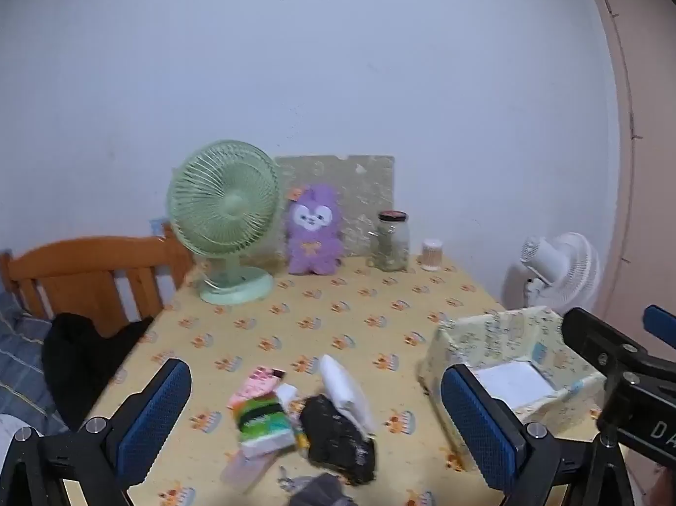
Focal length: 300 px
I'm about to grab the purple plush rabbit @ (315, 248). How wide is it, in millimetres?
124mm
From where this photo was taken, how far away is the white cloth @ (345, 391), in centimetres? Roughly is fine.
27cm
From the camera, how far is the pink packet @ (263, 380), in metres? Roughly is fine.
0.39m
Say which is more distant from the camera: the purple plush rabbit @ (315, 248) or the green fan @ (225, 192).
the purple plush rabbit
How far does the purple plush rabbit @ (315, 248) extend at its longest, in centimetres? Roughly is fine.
23cm
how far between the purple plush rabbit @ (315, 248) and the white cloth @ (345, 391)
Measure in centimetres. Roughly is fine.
48cm
